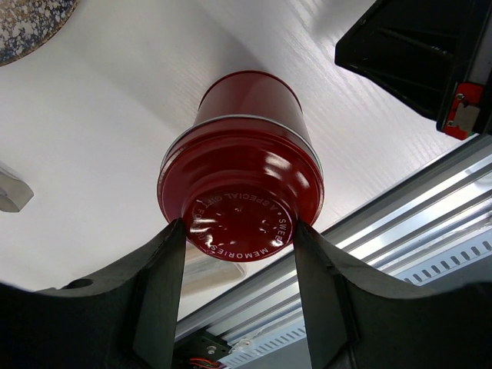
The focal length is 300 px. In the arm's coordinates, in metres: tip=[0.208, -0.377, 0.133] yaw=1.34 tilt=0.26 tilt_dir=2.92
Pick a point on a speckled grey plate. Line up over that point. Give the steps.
Speckled grey plate: pixel (31, 22)
Where the gripper would land: (243, 226)
Gap right in the image ≈ -0.140 m
Gap up in the image ≈ 0.078 m
Image right, in the arm's axes = (cos(yaw), sin(yaw)) = (cos(1.34), sin(1.34)) = (0.229, 0.973)
Image up, in the arm's axes = (-sin(yaw), cos(yaw)) = (-0.973, 0.229)
Move = gap right × image right + gap up × image up = -0.140 × (0.229, 0.973) + 0.078 × (-0.973, 0.229) = (-0.108, -0.118) m
New position = tip + move = (0.208, -0.377) + (-0.108, -0.118) = (0.100, -0.495) m
Length of the move = √((-0.108)² + (-0.118)²) = 0.160 m
Already lined up (within 0.02 m)? 0.160 ≥ 0.02, so no
